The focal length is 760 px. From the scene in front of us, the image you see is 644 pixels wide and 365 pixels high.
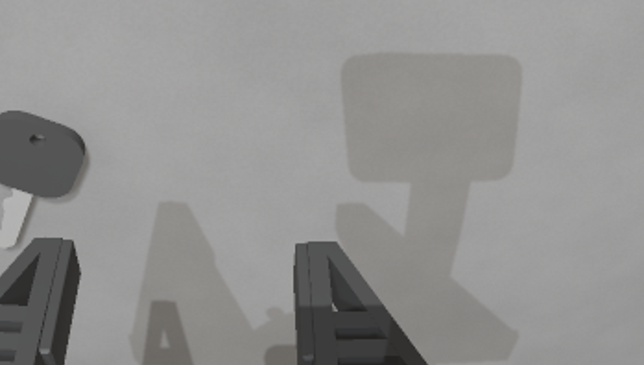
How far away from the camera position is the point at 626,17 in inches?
6.01

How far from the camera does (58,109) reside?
0.161 m

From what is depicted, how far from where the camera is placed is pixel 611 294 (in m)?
0.229

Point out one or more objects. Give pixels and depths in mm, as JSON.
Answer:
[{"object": "key", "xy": [30, 164], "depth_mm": 168}]

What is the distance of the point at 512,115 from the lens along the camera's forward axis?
0.171 m
